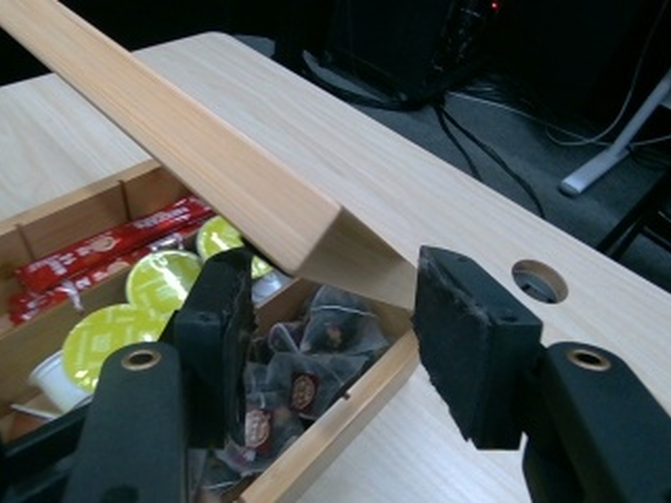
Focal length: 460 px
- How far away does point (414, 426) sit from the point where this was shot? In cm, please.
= 30.5
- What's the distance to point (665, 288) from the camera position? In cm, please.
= 141.7
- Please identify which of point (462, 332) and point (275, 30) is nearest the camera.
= point (462, 332)
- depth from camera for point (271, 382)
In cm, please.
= 24.5
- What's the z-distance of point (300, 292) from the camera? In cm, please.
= 28.2
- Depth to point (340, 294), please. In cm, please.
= 26.6
